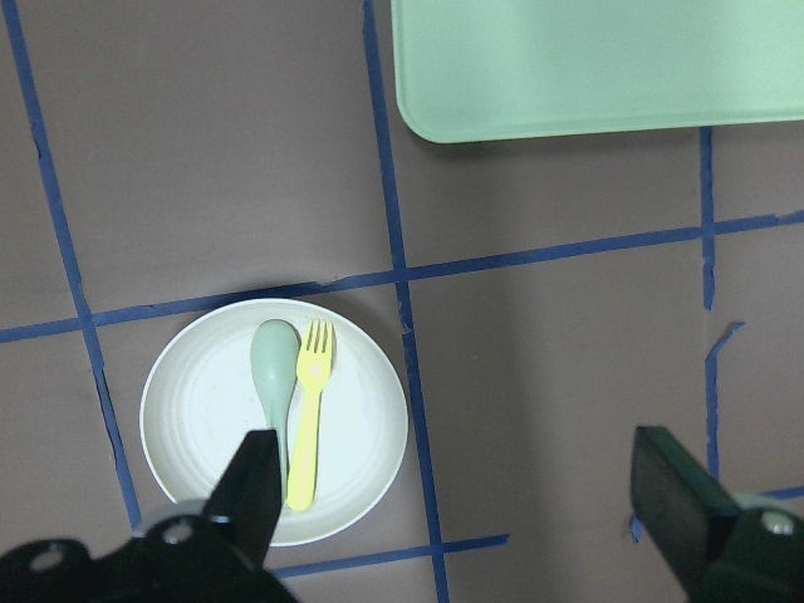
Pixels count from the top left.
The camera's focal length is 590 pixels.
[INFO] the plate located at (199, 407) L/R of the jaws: left
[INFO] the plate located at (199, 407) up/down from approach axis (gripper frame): down: 4.8 inches
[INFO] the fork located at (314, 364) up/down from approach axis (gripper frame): down: 3.1 inches
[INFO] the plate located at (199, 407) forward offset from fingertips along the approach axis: 12.5 inches
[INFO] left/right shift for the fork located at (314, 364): left: 3.8 inches
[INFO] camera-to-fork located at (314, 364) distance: 18.8 inches
